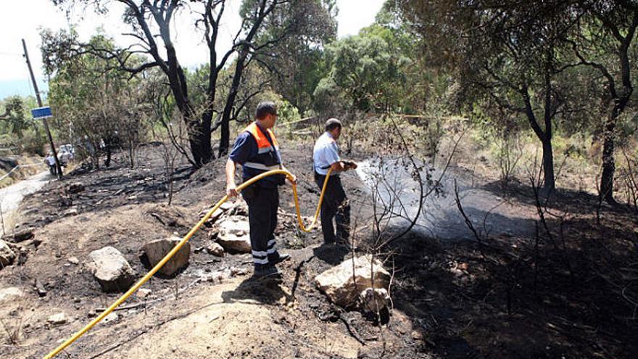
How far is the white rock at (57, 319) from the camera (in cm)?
345.7
